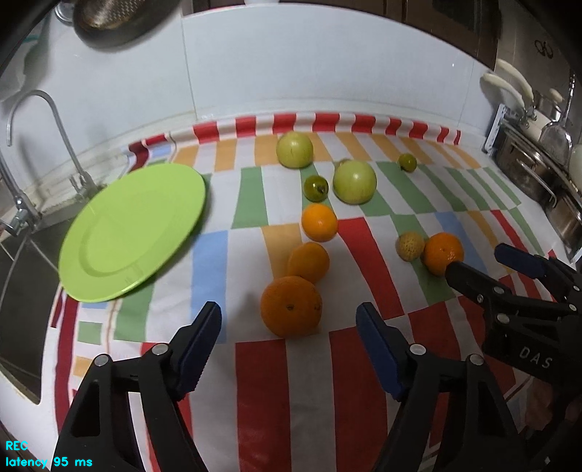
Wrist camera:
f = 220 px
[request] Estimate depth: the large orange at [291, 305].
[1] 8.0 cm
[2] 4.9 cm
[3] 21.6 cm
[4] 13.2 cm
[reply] 4
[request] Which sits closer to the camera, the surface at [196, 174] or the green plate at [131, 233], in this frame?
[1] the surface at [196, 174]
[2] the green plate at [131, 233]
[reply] 2
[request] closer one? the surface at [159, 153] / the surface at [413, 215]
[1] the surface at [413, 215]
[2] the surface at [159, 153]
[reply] 1
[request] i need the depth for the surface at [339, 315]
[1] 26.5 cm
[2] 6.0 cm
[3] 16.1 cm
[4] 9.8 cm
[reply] 3
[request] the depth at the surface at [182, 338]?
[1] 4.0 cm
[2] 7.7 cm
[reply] 2
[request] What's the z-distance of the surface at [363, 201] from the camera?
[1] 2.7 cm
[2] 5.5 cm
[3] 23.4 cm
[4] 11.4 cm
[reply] 3
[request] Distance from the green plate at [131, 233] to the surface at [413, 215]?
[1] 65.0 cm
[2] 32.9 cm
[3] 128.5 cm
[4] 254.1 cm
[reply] 2
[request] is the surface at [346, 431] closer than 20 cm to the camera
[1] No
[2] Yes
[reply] 2
